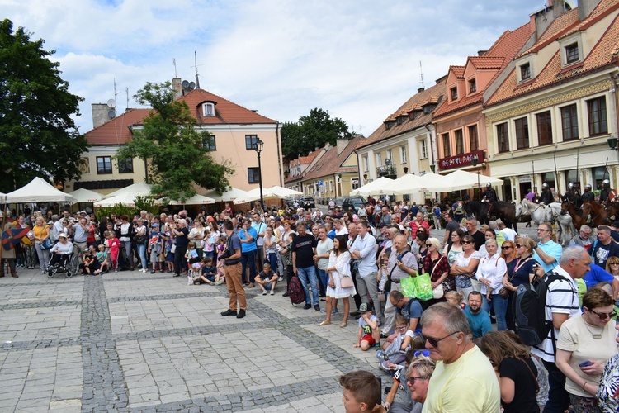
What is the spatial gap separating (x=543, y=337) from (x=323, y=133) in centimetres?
7603

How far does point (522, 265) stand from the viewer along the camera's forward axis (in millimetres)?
6789

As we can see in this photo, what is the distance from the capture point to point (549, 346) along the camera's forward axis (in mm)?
4617

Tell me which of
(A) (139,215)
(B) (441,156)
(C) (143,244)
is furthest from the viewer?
(B) (441,156)

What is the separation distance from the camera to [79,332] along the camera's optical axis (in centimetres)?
903

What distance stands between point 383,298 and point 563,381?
458 cm

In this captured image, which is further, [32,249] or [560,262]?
[32,249]

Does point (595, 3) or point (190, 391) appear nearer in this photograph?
point (190, 391)

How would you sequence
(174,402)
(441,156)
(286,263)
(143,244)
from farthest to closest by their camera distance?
(441,156) → (143,244) → (286,263) → (174,402)

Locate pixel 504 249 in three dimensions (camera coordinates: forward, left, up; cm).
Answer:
(727, -279, -61)

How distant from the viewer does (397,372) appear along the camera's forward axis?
5.92 meters

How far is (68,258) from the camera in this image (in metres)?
15.8

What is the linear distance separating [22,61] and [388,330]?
30.6m

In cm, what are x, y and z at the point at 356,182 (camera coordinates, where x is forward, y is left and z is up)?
(5072, -473, 234)

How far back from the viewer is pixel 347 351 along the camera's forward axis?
304 inches

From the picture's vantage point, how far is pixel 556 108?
25.6 meters

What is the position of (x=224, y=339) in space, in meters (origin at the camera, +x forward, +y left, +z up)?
(8.49, 1.41, -2.22)

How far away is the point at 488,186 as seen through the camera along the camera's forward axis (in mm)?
20328

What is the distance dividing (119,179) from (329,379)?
123ft

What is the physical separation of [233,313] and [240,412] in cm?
476

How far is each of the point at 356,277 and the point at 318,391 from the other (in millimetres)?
3898

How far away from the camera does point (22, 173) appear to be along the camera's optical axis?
3047cm

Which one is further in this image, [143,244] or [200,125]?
[200,125]
